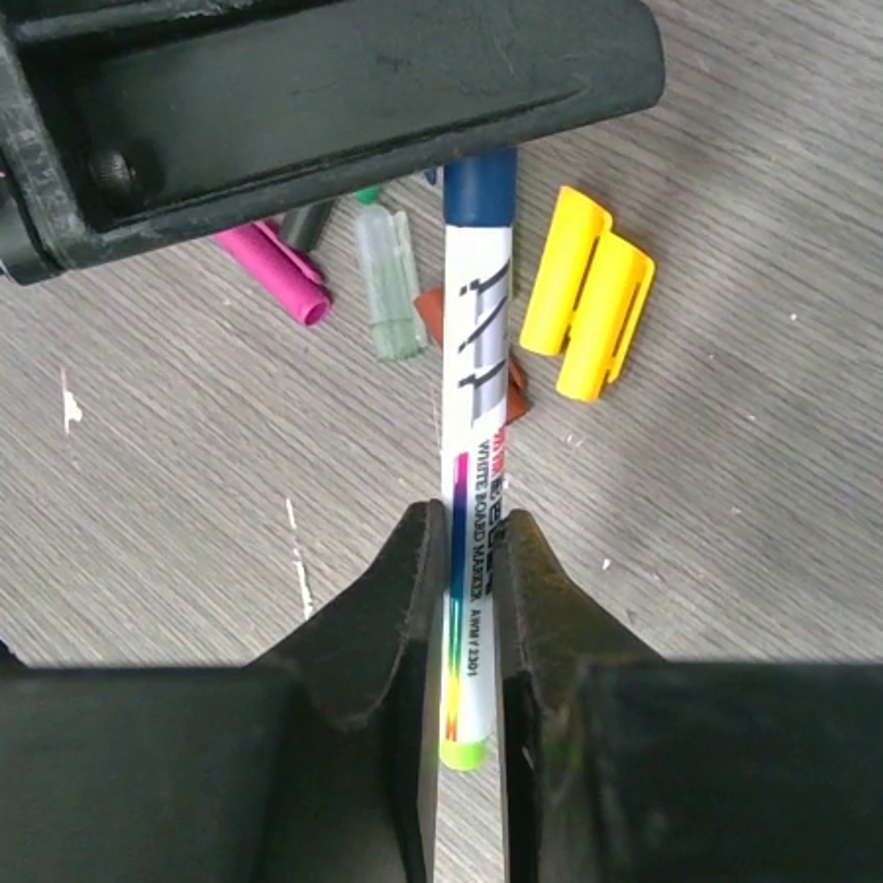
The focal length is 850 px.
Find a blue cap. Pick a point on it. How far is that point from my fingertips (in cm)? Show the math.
Where the fingertips would meet: pixel (467, 526), depth ≈ 14.9 cm
Blue cap: pixel (479, 177), depth ≈ 12.1 cm
Ahead = object depth - fingertip depth = 12.1 - 14.9 = -2.8 cm
Right of the fingertips ≈ 0.2 cm
Down from the fingertips ≈ -5.3 cm
Distance = sqrt(ahead^2 + right^2 + down^2) = sqrt((-2.8)^2 + 0.2^2 + (-5.3)^2) = 6.0 cm
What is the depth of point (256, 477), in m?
0.27
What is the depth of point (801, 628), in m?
0.21
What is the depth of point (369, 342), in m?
0.25
